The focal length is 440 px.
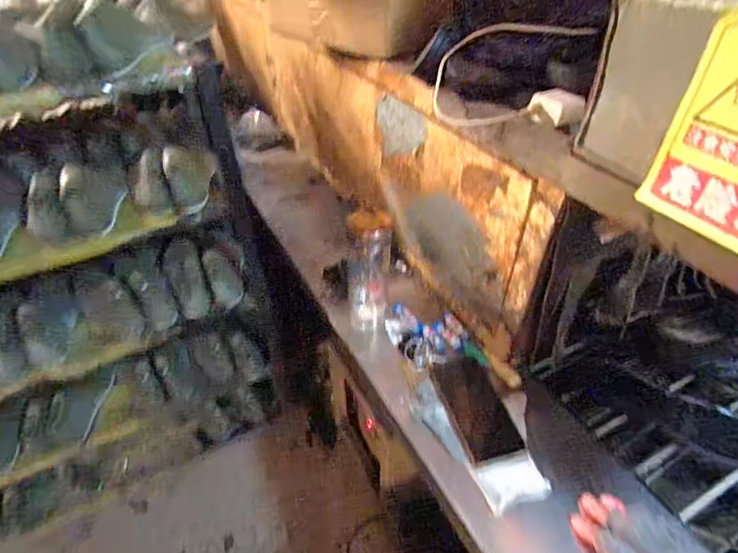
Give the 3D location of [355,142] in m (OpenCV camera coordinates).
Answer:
(-0.025, -0.270, 0.886)

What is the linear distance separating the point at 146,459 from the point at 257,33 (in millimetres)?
1141

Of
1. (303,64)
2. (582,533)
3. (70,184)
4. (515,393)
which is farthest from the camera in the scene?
(303,64)

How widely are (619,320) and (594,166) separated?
0.349 m

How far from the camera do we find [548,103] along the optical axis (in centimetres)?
52.0

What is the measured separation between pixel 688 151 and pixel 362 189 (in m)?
0.639

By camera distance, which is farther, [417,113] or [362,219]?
[362,219]

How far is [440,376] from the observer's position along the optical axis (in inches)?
25.84

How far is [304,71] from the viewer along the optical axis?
992mm

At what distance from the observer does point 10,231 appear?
68.0cm

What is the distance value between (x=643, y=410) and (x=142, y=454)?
1.079 meters

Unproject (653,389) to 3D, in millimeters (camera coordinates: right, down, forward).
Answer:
(442, 175, 680)

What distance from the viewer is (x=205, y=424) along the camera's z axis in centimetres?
113.8

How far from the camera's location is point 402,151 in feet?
2.414

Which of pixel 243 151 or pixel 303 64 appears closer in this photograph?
pixel 303 64

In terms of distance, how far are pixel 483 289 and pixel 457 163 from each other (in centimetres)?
19.0

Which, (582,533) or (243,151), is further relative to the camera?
(243,151)

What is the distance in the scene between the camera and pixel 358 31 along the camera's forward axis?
2.371 ft

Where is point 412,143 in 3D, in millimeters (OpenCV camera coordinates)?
(70, -213, 705)

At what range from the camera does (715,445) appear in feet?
2.058

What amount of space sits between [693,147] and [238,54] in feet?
4.617

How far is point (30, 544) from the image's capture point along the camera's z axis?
1.014 metres

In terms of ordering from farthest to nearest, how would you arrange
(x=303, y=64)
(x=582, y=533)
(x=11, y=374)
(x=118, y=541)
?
(x=118, y=541)
(x=303, y=64)
(x=11, y=374)
(x=582, y=533)
